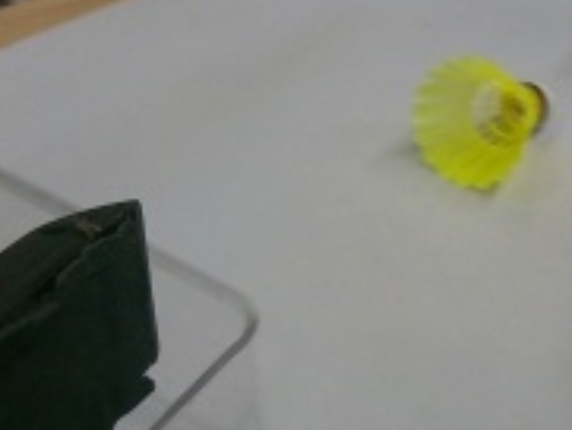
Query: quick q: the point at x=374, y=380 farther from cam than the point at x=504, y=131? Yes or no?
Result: no
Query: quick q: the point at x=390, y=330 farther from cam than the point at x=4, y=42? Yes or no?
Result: no
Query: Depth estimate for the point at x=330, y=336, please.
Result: ~26.8cm
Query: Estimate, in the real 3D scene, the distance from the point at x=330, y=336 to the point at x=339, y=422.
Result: ~3.7cm
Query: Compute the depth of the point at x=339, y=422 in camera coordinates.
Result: ~24.0cm
